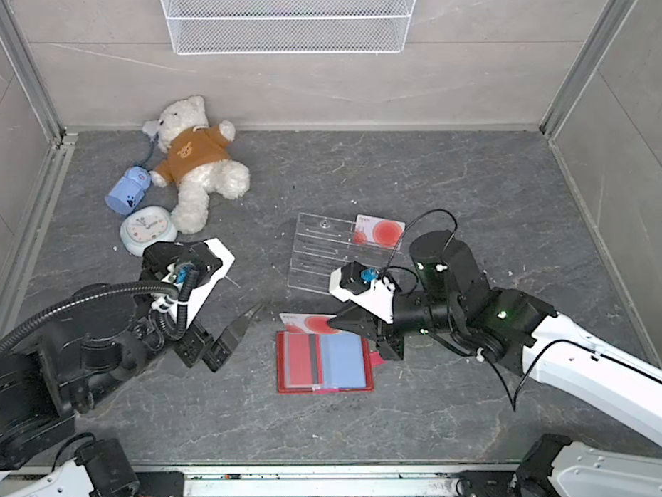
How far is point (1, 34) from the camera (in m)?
1.03
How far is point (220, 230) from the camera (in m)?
1.06
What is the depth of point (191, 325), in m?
0.51
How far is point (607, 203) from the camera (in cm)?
110.3
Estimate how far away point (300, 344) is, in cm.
89.9
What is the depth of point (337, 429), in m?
0.81
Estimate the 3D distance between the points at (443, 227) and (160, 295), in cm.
70.5
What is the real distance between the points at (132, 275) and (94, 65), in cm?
46.6
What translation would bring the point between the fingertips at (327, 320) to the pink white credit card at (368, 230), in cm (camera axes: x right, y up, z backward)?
9.1, 10.8, -19.6
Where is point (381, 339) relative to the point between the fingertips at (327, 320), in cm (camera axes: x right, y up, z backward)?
5.8, 0.3, 9.6
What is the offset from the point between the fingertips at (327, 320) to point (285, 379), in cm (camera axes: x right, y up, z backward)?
-6.0, -13.0, -11.7
